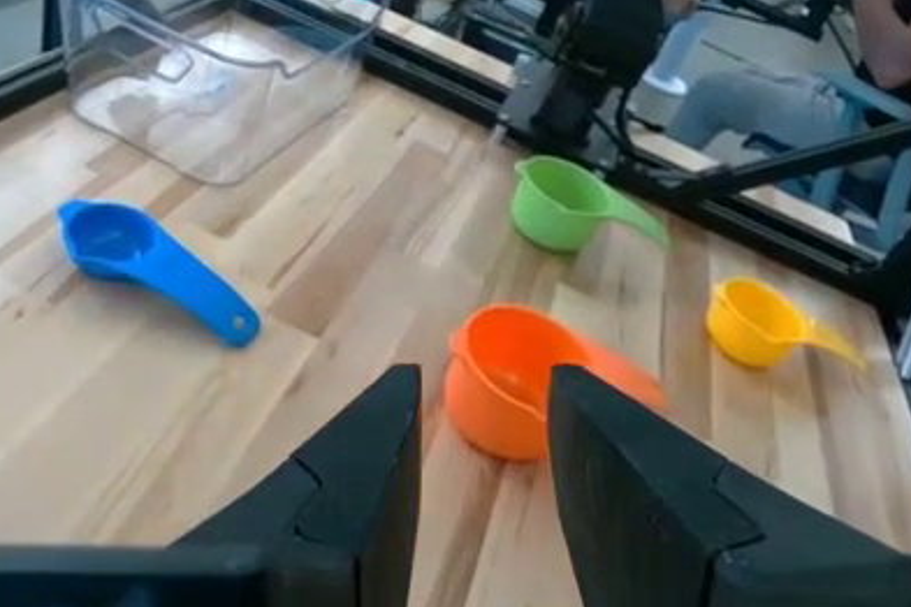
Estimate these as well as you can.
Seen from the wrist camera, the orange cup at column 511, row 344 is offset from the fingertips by 40 mm right.
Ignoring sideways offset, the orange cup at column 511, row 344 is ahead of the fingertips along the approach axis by 320 mm.
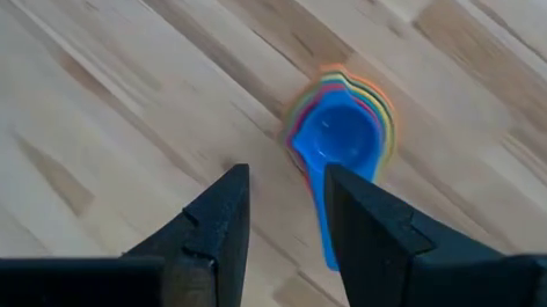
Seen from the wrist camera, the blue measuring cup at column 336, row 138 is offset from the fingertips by 46 mm right.
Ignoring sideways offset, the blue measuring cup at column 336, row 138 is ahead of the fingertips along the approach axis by 145 mm.
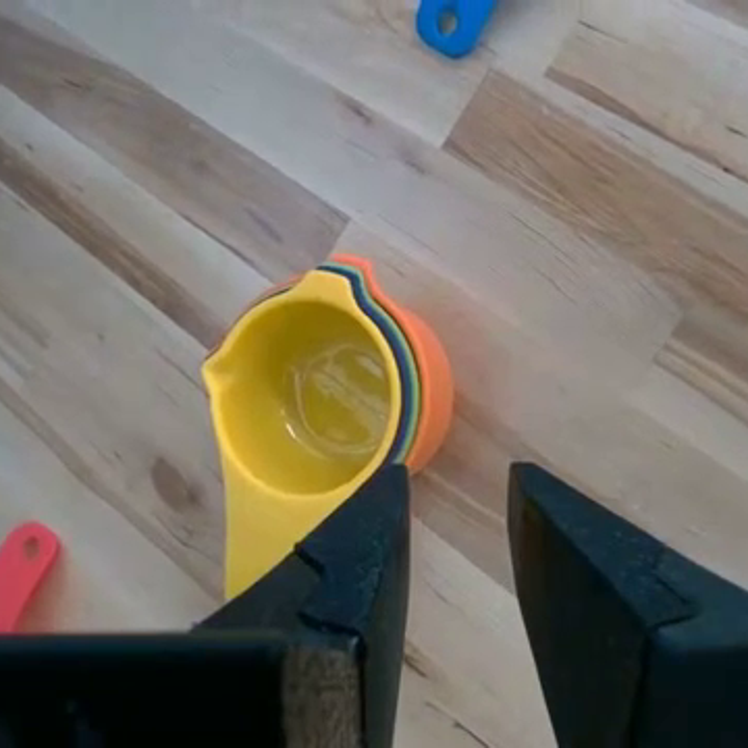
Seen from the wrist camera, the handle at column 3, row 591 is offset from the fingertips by 213 mm left.
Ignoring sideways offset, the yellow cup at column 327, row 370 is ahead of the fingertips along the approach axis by 162 mm.
